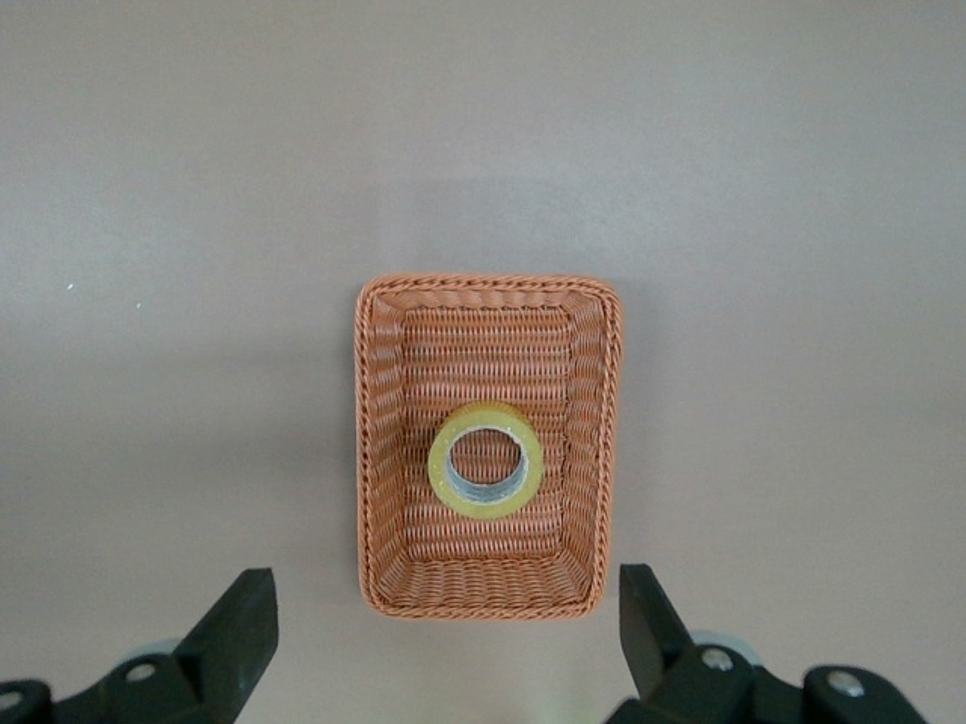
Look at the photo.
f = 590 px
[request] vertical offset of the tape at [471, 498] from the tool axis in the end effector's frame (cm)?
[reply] down 12.1 cm
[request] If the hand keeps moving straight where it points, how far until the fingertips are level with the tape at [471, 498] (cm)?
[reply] 40.6 cm
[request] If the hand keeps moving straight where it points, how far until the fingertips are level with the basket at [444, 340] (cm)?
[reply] 43.9 cm
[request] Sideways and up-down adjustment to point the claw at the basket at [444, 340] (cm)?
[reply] left 2.8 cm, then up 3.4 cm
